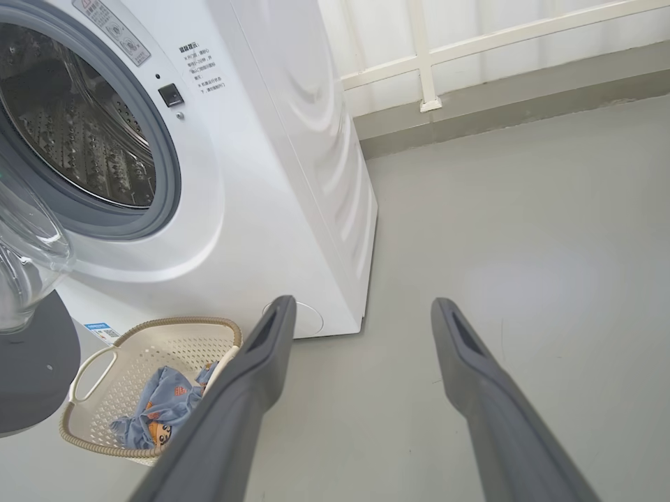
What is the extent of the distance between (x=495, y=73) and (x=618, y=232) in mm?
815

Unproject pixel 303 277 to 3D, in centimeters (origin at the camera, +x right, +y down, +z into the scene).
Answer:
(-4.5, 4.1, 53.2)

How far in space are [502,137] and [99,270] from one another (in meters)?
1.05

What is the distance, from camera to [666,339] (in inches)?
17.24

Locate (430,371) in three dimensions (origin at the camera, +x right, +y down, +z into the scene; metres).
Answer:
(0.149, 0.187, 0.528)

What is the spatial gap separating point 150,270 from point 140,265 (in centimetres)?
1.8

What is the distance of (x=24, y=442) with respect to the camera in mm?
711

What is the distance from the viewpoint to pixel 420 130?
42.63 inches

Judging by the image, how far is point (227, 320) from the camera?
1.892 feet

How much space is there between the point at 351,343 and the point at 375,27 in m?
0.97

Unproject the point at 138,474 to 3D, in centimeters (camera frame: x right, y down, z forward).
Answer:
(-31.4, 35.9, 56.2)

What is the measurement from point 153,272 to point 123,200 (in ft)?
0.48

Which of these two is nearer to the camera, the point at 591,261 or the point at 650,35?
the point at 591,261

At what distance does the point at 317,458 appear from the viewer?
19.46 inches

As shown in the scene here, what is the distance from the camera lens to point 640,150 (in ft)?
2.44

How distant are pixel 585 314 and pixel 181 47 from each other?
2.070ft

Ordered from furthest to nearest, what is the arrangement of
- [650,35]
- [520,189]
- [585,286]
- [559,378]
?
[650,35], [520,189], [585,286], [559,378]

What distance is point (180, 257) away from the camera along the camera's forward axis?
0.57 metres

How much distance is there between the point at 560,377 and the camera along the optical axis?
1.493 feet

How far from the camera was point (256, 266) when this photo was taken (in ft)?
1.75

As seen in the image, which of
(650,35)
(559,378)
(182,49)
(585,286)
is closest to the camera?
(182,49)

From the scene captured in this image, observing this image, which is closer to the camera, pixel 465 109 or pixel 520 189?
pixel 520 189

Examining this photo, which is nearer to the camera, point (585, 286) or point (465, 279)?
point (585, 286)
